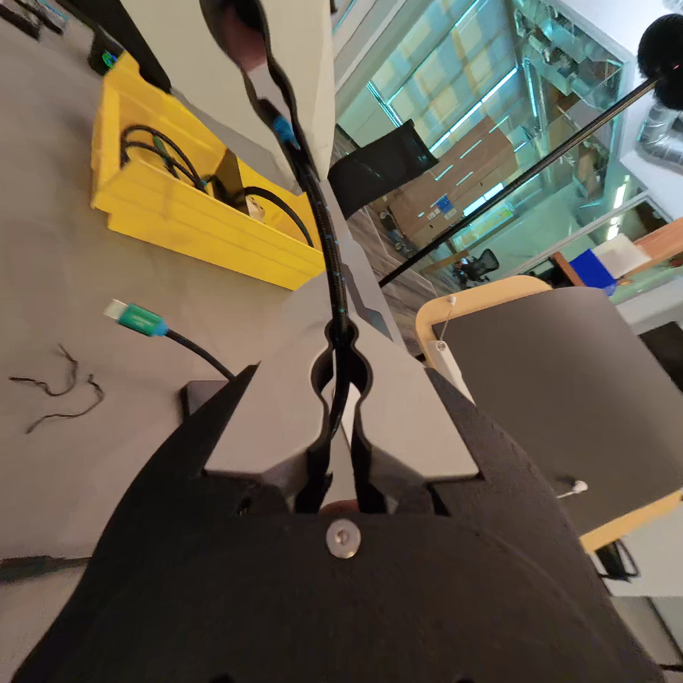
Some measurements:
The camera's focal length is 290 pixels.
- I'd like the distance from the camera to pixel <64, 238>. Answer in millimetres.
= 276
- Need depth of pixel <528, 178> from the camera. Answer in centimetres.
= 155.6
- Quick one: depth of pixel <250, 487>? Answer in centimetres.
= 6.1
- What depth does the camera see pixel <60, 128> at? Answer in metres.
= 0.330
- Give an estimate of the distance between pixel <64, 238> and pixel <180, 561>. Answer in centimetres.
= 35.8
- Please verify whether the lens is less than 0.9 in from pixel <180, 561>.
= No
